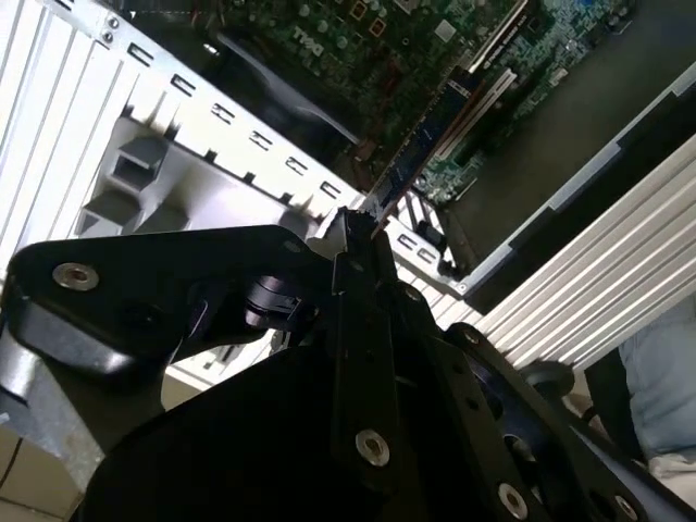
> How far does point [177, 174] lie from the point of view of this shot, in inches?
15.8 inches
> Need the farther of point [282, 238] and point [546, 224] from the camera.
Point [546, 224]
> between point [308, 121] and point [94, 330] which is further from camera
Point [308, 121]
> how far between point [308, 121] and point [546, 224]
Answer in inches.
5.7 inches
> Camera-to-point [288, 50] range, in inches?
13.4 inches
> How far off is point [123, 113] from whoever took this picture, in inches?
15.0 inches
